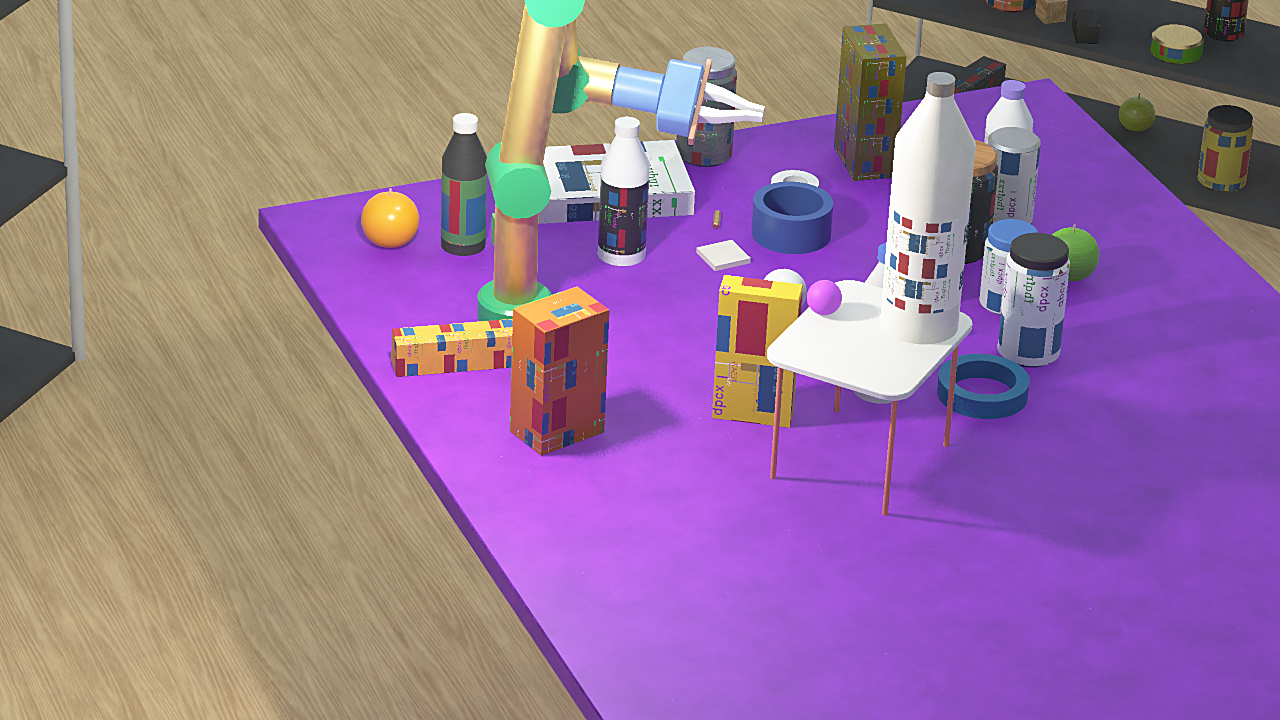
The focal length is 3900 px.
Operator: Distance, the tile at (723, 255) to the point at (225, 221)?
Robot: Looks like 1.66 m.
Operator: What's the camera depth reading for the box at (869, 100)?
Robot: Its depth is about 4.96 m.
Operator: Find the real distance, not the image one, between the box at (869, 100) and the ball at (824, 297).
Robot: Straight line: 0.65 m.
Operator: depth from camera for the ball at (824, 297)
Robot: Depth: 4.37 m.
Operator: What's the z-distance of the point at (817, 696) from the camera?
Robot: Close to 4.06 m.
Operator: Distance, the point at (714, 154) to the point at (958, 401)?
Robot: The distance is about 0.63 m.
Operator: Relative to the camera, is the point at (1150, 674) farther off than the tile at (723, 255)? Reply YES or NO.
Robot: NO.
